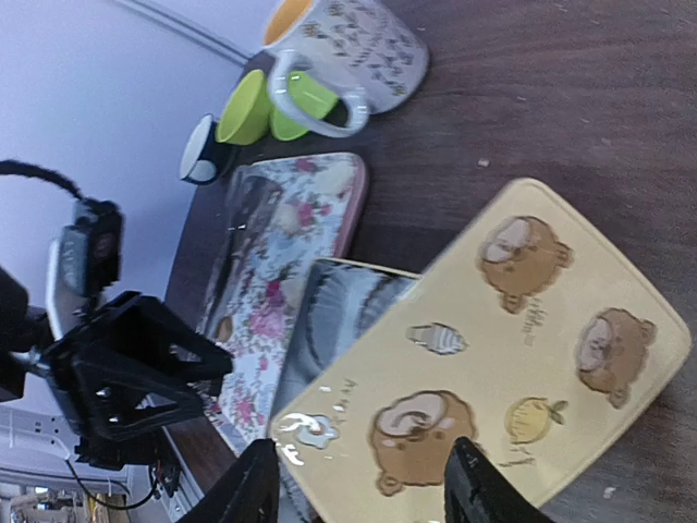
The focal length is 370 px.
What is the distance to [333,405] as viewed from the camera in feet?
0.586

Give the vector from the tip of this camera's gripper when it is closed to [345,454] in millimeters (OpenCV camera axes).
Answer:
(-6, 43, 76)

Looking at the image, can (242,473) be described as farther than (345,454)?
No

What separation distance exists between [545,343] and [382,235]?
158mm

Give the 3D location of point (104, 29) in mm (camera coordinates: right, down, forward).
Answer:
(-504, -462, 524)

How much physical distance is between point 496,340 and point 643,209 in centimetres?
10.6

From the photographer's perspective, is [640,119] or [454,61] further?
[454,61]

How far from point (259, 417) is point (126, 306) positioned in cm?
17.0

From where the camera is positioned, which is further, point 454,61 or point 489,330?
point 454,61

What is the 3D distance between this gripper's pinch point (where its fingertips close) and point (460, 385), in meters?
0.075

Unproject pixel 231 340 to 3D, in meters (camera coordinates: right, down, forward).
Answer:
(-0.137, 0.090, 0.391)

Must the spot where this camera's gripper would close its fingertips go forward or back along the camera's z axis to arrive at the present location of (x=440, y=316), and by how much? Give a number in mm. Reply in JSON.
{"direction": "forward", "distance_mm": 70}

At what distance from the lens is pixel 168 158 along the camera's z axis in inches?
26.29

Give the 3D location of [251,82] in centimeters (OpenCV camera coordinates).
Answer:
(-14.8, -25.4, 47.6)

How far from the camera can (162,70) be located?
626mm

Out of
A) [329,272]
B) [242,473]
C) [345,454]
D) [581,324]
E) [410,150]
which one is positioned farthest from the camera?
[410,150]

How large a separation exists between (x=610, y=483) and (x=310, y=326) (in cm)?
21.0

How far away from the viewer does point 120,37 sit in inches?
21.70

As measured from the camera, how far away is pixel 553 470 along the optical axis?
0.407ft

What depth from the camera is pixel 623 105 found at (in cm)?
16.2

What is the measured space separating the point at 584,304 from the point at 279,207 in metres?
0.317

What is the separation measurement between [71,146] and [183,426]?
54.3 centimetres

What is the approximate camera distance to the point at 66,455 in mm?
368

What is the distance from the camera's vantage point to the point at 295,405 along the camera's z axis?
190mm

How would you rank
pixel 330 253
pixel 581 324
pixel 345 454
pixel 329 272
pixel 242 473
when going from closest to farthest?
pixel 242 473
pixel 581 324
pixel 345 454
pixel 329 272
pixel 330 253

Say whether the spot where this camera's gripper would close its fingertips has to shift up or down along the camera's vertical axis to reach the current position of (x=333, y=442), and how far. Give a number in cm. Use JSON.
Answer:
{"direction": "down", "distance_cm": 3.9}

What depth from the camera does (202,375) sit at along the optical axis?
225 millimetres
